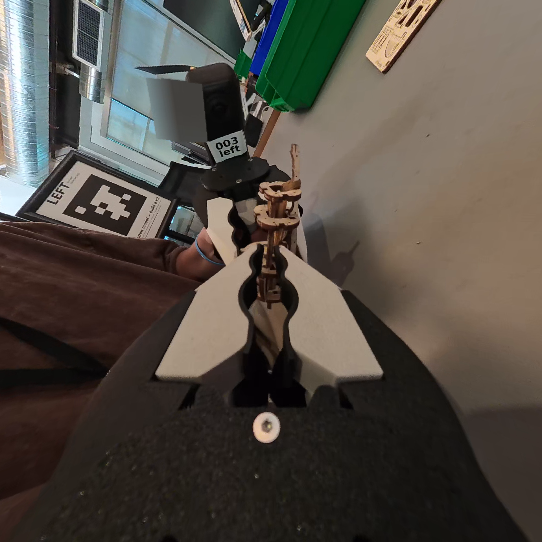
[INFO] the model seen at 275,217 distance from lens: 14.6 centimeters.
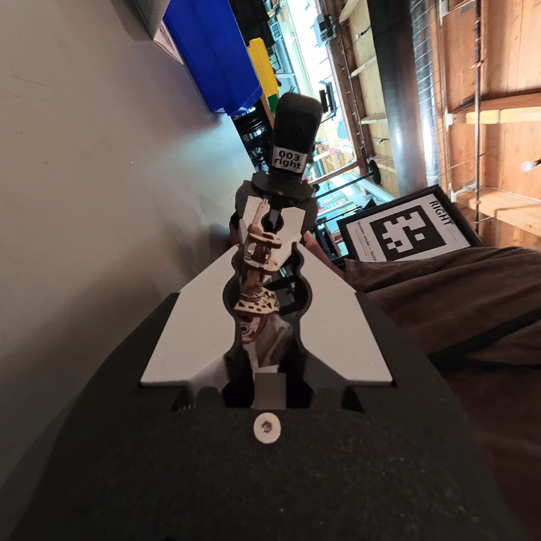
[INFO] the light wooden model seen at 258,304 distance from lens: 16.3 centimeters.
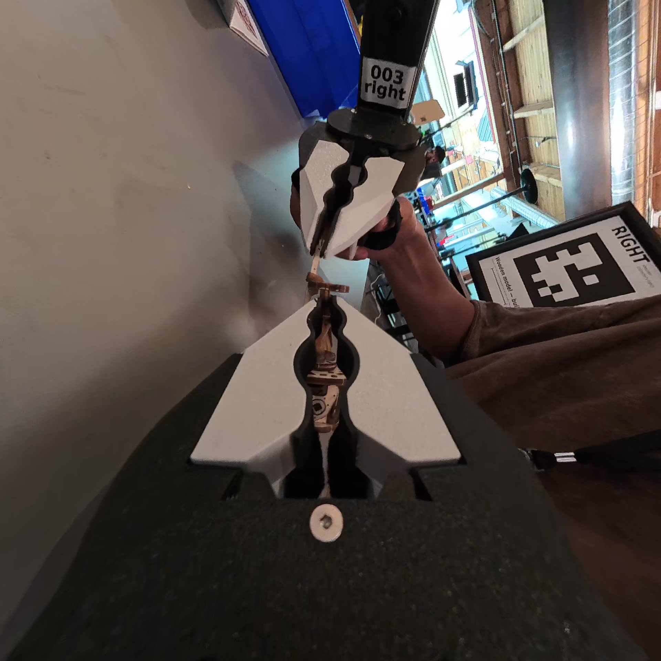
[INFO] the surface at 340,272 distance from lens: 35.1 centimeters.
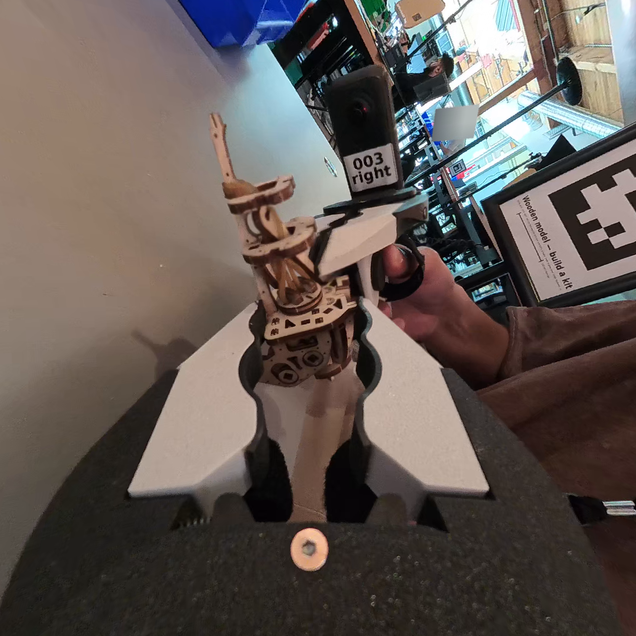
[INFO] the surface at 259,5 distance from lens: 30.4 centimeters.
